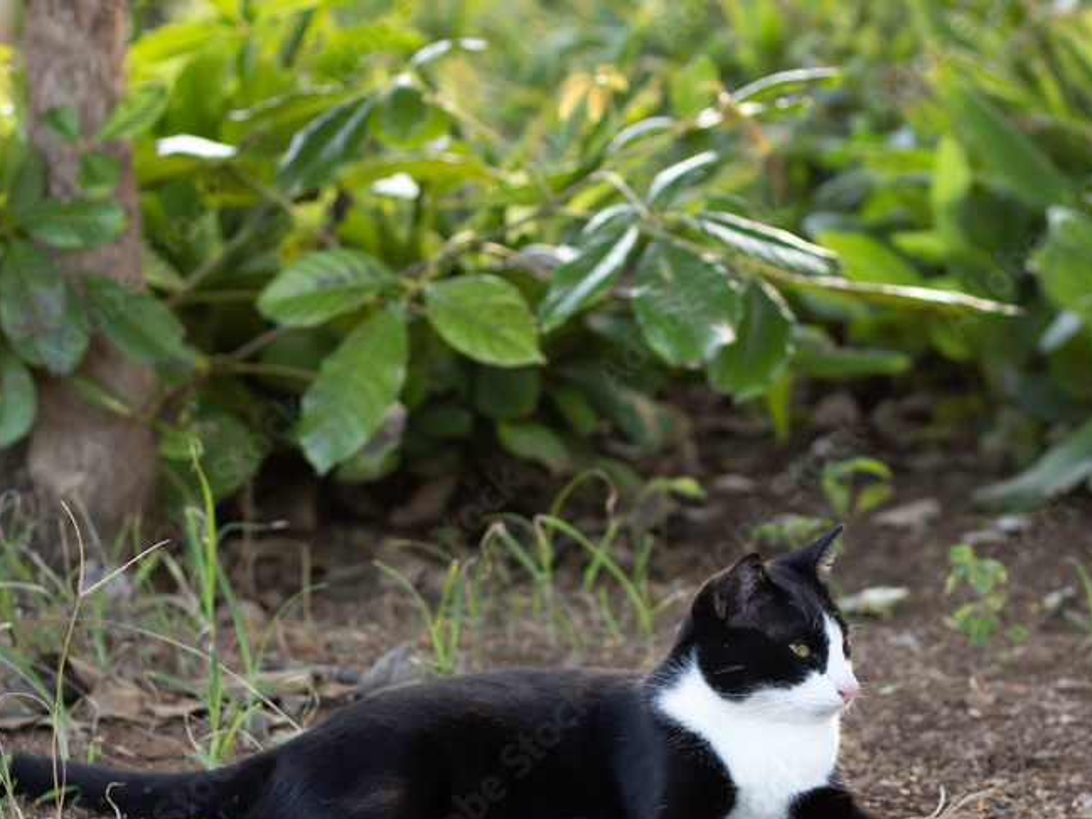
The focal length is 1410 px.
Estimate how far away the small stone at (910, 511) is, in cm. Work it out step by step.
Opposite edges: (875, 525), (940, 504)
True span ≈ 19.8 cm
Span in pixels = √((940 − 875)² + (525 − 504)²) = 68 px
Distance = focal length × true span ÷ span in pixels = 1410 × 19.8 ÷ 68 = 410.6 cm
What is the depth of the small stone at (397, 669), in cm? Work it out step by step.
Opposite edges: (357, 689), (427, 673)
True span ≈ 15.0 cm
Span in pixels = √((427 − 357)² + (689 − 673)²) = 72 px
Distance = focal length × true span ÷ span in pixels = 1410 × 15.0 ÷ 72 = 293.8 cm
